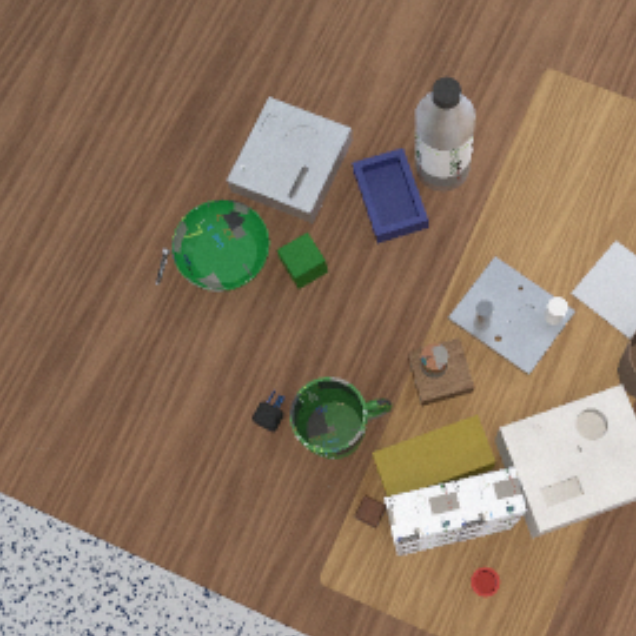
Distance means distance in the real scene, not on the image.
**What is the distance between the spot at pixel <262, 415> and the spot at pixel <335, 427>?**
0.081 m.

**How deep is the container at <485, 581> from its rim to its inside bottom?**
0.014 m.

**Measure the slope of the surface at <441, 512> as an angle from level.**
0°.

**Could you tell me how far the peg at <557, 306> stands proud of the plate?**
0.034 m.

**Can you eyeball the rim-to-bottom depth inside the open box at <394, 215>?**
0.017 m.

